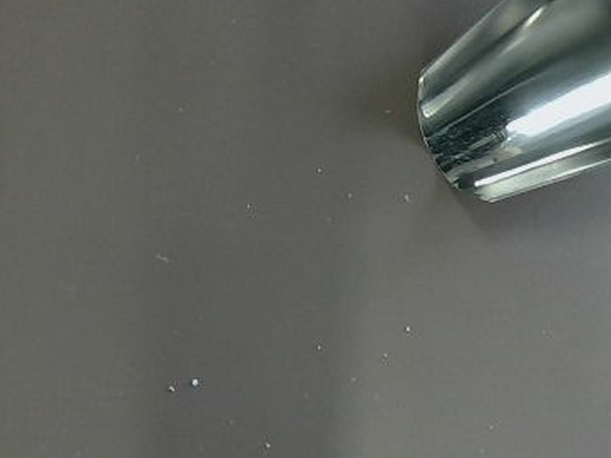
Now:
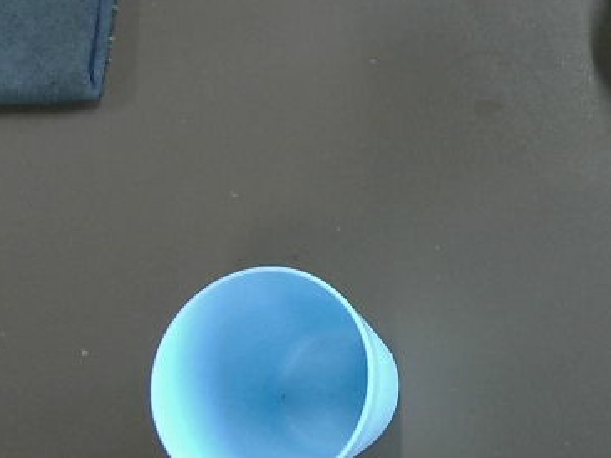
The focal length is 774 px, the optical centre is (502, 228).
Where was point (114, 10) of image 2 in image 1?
out of view
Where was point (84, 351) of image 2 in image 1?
out of view
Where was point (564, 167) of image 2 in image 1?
out of view
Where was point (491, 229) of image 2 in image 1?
out of view
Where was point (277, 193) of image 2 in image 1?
out of view
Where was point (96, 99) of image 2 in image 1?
out of view
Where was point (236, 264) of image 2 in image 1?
out of view
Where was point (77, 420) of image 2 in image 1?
out of view
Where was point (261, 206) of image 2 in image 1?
out of view
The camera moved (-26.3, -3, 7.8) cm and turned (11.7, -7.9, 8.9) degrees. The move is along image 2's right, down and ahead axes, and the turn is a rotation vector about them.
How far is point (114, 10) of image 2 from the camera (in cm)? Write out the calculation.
In image 1: out of view, so can't triangulate
Estimated depth ≈ 39.8 cm
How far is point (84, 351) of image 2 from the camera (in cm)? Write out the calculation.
In image 1: out of view, so can't triangulate
Estimated depth ≈ 35.4 cm
